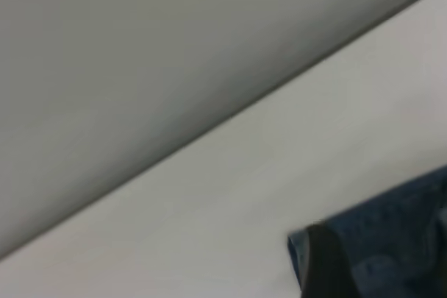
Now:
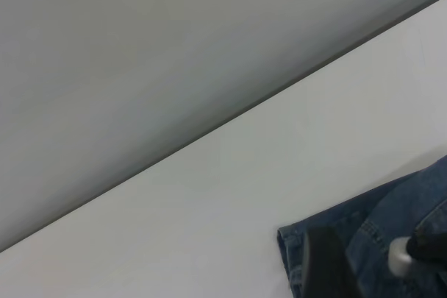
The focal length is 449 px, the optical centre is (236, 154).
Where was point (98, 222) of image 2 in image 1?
[88, 230]
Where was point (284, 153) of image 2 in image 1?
[291, 146]
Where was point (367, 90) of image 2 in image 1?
[383, 70]
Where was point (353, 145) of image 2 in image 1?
[369, 134]
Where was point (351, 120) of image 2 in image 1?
[365, 105]
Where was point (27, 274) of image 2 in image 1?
[13, 290]
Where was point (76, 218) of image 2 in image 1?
[64, 226]
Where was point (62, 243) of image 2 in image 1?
[50, 254]
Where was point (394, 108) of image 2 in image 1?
[415, 89]
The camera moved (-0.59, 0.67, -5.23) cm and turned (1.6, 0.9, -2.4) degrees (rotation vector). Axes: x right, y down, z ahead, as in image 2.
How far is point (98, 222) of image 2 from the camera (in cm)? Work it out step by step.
In image 1: (88, 230)
Lens distortion: small
Without the rotation = (88, 230) rotated by (-1.6, -0.9, 2.4) degrees = (76, 237)
Shift in x = 76 - 98 = -22 px
Pixels from centre = 76 - 236 = -160 px
Depth = (focal length * move right - pixels from centre * move ahead) / shift = (449 * (-0.59) - (-160) * (-5.23)) / (-22) = (-264.91 - 836.8) / (-22) = -1101.71 / (-22) = 50.1 cm
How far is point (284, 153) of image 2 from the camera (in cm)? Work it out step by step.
In image 1: (291, 146)
Lens distortion: small
Without the rotation = (291, 146) rotated by (-1.6, -0.9, 2.4) degrees = (284, 161)
Shift in y = 161 - 153 = 8 px, too small to triangulate
Depth by eye ≈ 45.8 cm
